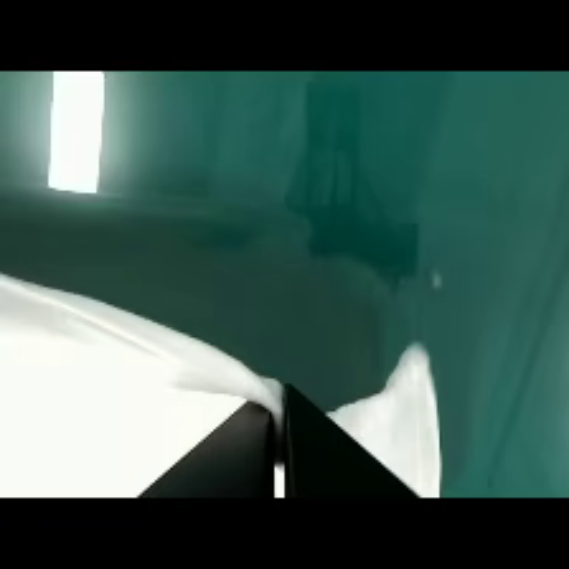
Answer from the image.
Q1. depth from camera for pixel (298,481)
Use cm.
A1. roughly 11.7cm

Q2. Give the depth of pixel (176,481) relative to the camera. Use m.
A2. roughly 0.109m

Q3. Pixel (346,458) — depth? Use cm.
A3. roughly 12.1cm

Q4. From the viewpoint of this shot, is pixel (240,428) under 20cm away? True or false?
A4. true

